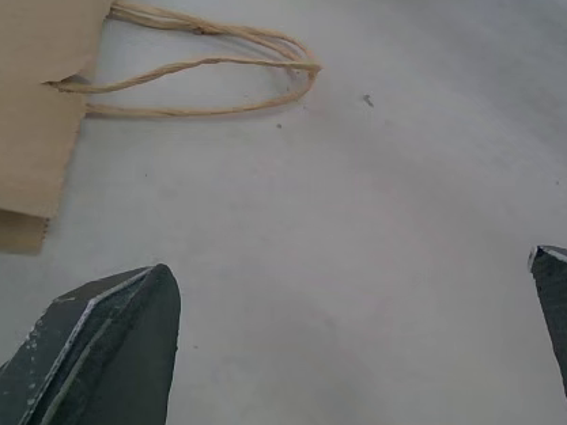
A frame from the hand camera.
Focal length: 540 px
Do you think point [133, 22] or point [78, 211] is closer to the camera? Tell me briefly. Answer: Comparing how far point [133, 22] and point [78, 211] are from the camera, the nearer is point [78, 211].
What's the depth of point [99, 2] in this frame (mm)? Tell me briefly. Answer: Point [99, 2] lies at roughly 234 millimeters from the camera.
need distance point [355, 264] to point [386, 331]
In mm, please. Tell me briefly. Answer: A string stretched from point [355, 264] to point [386, 331] would measure 28 millimeters.
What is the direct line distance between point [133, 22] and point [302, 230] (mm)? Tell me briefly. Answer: The direct distance between point [133, 22] and point [302, 230] works out to 127 millimeters.
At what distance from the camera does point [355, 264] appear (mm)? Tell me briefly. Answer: The z-distance from the camera to point [355, 264] is 185 millimeters.
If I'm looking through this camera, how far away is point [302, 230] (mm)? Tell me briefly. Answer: The z-distance from the camera to point [302, 230] is 190 millimeters.
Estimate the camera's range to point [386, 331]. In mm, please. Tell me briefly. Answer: The range from the camera to point [386, 331] is 167 millimeters.
